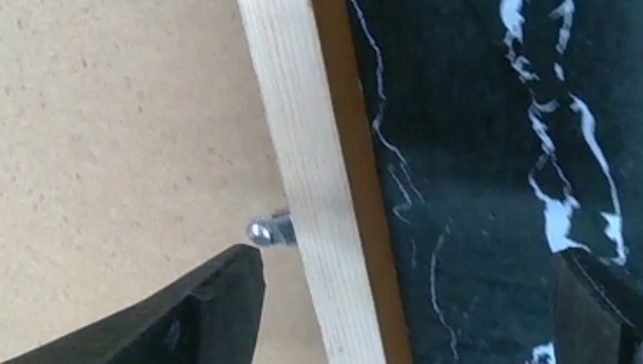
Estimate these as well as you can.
Depth estimate for point (459,169), please. I need it in mm.
Answer:
174 mm
Depth estimate for point (234,213), please. I need it in mm.
Answer:
188 mm
Depth estimate for point (323,0), please. I need it in mm.
Answer:
152 mm
Depth estimate for point (77,173), please. I need it in mm.
Answer:
196 mm
Depth estimate for point (72,303), please. I need it in mm.
Answer:
220 mm
Depth estimate for point (549,7), please. I need it in mm.
Answer:
149 mm
